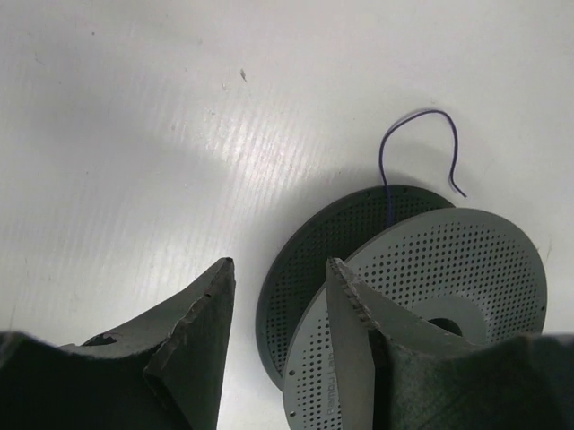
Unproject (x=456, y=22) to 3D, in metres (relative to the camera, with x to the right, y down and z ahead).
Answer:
(0.117, -0.134, 0.273)

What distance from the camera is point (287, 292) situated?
284 mm

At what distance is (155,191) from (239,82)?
0.084m

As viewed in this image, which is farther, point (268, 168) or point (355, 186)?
point (355, 186)

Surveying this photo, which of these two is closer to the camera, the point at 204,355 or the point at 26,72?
the point at 204,355

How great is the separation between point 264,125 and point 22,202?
0.149 meters

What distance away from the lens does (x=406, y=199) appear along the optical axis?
29.6cm

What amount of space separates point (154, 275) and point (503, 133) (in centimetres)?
28.6

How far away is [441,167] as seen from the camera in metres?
0.301

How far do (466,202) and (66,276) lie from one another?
0.977ft

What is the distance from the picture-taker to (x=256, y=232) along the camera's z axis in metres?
0.270

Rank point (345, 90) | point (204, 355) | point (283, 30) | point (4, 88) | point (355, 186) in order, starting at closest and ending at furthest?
point (204, 355) → point (4, 88) → point (283, 30) → point (345, 90) → point (355, 186)

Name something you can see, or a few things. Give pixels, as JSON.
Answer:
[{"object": "single visible cable", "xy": [437, 111]}]

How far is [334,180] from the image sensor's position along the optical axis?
27.7cm

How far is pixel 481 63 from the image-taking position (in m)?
0.287

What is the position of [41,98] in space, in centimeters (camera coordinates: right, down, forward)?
(-13.4, -6.3, 21.1)

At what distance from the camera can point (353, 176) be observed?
28.0 centimetres

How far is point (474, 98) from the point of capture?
0.294 m
